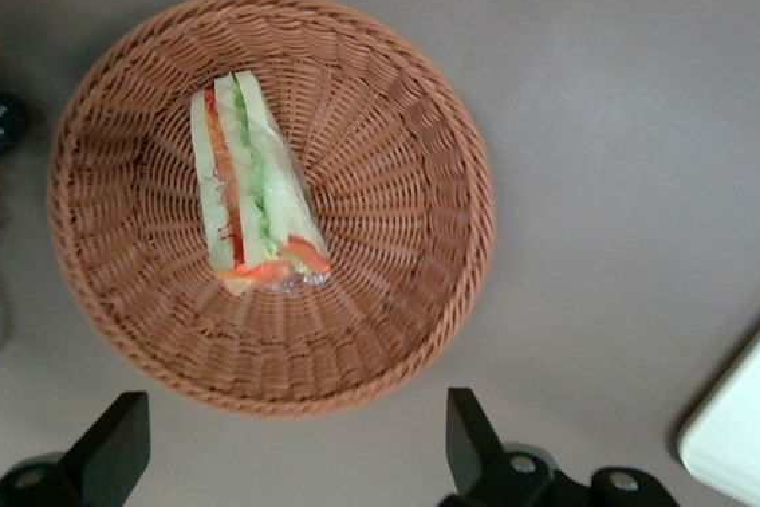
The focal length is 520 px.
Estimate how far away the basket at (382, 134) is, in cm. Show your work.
True span: about 28.8 cm
Edge pixels: (48, 203), (492, 203)
Span in the image = 492 - 48 = 444 px
Depth = focal length * true span / span in the image = 520 * 28.8 / 444 = 33.7 cm
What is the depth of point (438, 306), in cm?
36.1
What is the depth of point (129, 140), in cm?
35.8
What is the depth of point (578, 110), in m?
0.377
